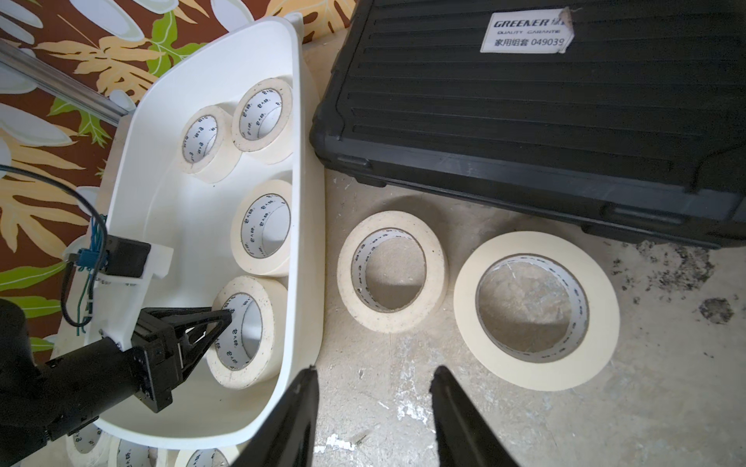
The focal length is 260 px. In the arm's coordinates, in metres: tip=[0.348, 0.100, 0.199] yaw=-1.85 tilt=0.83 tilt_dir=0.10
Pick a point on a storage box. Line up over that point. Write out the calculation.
Storage box: pixel (309, 226)
Going straight down, the gripper lands at: (442, 341)
Gap right in the image ≈ -0.116 m
Gap up in the image ≈ 0.104 m
Image right, in the arm's axes = (cos(yaw), sin(yaw)) = (cos(-1.85), sin(-1.85)) = (-0.276, -0.961)
Image up, in the arm's axes = (-sin(yaw), cos(yaw)) = (0.961, -0.276)
Move = gap right × image right + gap up × image up = -0.116 × (-0.276, -0.961) + 0.104 × (0.961, -0.276) = (0.132, 0.083) m
New position = tip + move = (0.348, 0.100) + (0.132, 0.083) = (0.480, 0.183) m
Length of the move = √(0.132² + 0.083²) = 0.156 m
Lined up already (within 0.02 m)? 0.156 ≥ 0.02, so no
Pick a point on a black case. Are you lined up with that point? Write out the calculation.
Black case: pixel (525, 121)
Going straight down, the gripper lands at: (442, 341)
Gap right in the image ≈ 0.085 m
Gap up in the image ≈ 0.160 m
Image right, in the arm's axes = (cos(yaw), sin(yaw)) = (cos(-1.85), sin(-1.85)) = (-0.276, -0.961)
Image up, in the arm's axes = (-sin(yaw), cos(yaw)) = (0.961, -0.276)
Move = gap right × image right + gap up × image up = 0.085 × (-0.276, -0.961) + 0.160 × (0.961, -0.276) = (0.130, -0.126) m
New position = tip + move = (0.348, 0.100) + (0.130, -0.126) = (0.478, -0.026) m
Length of the move = √(0.130² + (-0.126)²) = 0.181 m
Lined up (within 0.02 m)? 0.181 ≥ 0.02, so no
